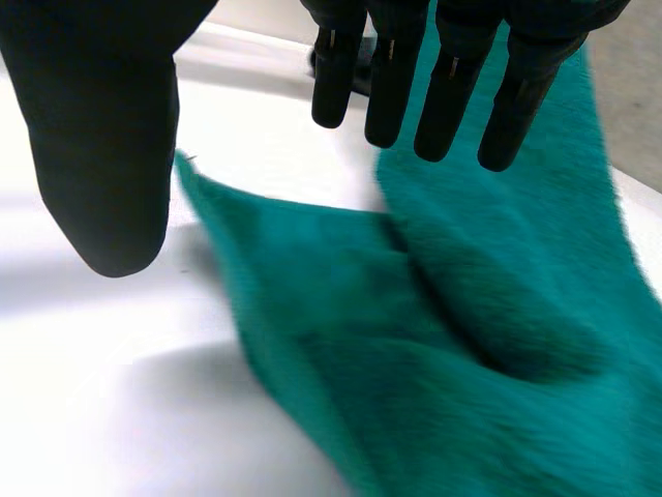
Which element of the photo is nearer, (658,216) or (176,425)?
(176,425)

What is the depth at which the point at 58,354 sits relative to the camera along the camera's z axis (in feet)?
0.62

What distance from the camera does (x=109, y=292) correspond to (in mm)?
218

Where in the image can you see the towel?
(465, 362)

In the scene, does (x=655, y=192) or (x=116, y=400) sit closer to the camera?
(x=116, y=400)

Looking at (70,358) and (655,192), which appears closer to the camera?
(70,358)

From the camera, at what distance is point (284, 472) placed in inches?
6.86

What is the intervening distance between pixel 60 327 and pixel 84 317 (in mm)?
11

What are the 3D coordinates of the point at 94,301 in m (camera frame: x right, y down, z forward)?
(-0.122, 0.030, 0.212)

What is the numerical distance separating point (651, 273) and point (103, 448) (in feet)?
1.39

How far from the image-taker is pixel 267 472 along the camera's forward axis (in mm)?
173

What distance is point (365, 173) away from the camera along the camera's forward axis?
1.209 feet

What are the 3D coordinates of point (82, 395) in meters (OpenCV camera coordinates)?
(-0.109, 0.066, 0.179)

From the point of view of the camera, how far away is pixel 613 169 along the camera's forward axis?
700 mm

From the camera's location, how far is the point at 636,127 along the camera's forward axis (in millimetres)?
681

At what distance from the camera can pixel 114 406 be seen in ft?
0.59

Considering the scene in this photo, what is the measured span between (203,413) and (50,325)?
88 mm

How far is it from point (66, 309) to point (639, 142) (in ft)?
2.75
